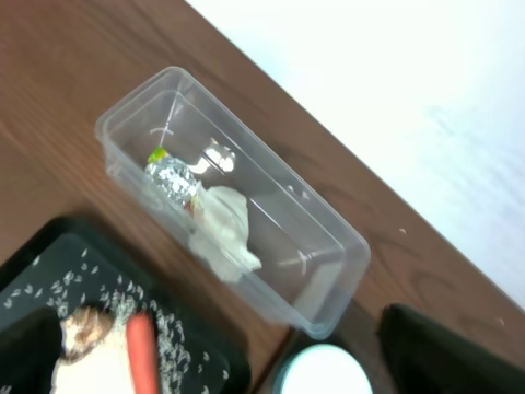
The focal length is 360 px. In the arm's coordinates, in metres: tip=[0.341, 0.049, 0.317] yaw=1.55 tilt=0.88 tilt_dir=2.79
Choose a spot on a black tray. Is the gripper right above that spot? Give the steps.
Black tray: at (69, 236)
Going straight down, the gripper lands at: (109, 327)
Gap right in the picture ≈ -0.053 m
Gap up in the picture ≈ 0.093 m
Picture right, in the arm's axes = (cos(yaw), sin(yaw)) = (cos(1.55), sin(1.55)) = (0.021, 1.000)
Picture up, in the arm's axes = (-sin(yaw), cos(yaw)) = (-1.000, 0.021)
Move = gap right × picture right + gap up × picture up = -0.053 × (0.021, 1.000) + 0.093 × (-1.000, 0.021) = (-0.094, -0.051) m
Target = tip + move = (0.341, 0.049) + (-0.094, -0.051) = (0.247, -0.002) m
Length of the move = √((-0.094)² + (-0.051)²) = 0.107 m
Lined up (within 0.02 m)? 0.107 ≥ 0.02, so no
